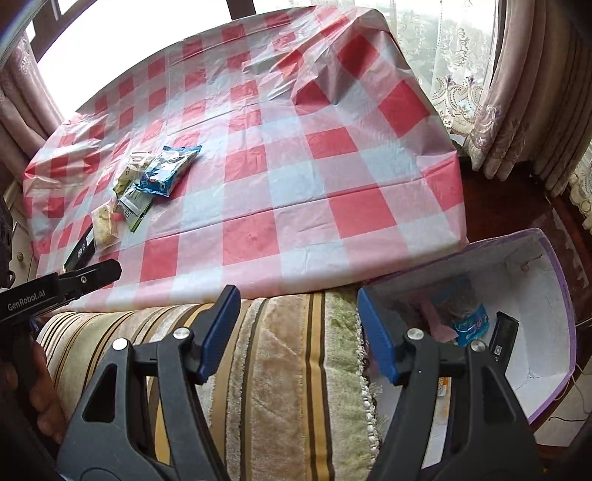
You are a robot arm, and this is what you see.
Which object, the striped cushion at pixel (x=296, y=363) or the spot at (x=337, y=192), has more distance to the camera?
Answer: The spot at (x=337, y=192)
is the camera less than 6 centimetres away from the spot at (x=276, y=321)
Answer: No
